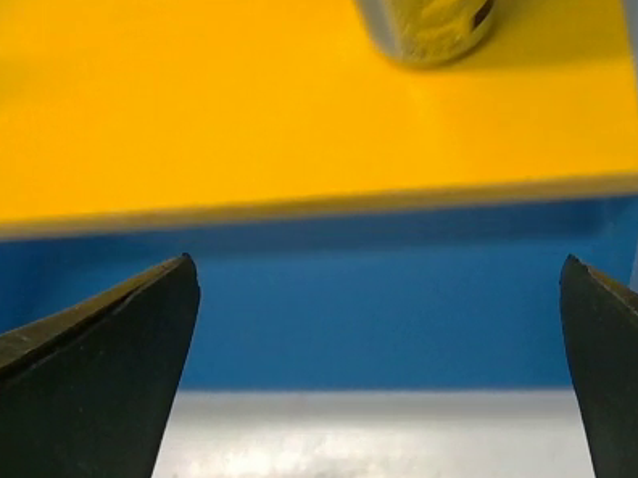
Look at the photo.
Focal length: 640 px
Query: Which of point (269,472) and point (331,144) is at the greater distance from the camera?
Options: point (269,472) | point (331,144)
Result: point (269,472)
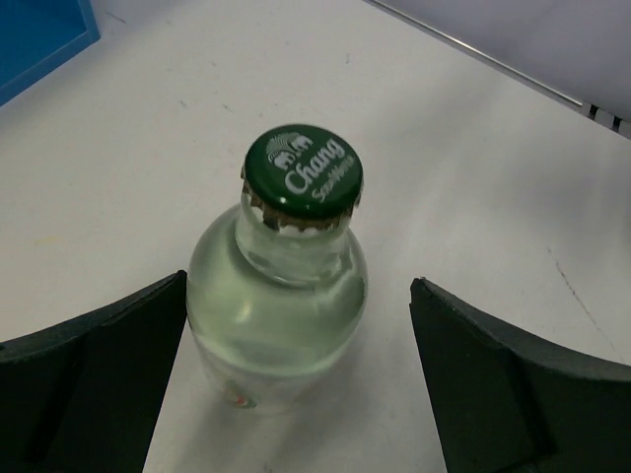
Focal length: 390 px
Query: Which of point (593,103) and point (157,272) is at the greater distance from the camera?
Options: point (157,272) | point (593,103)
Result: point (593,103)
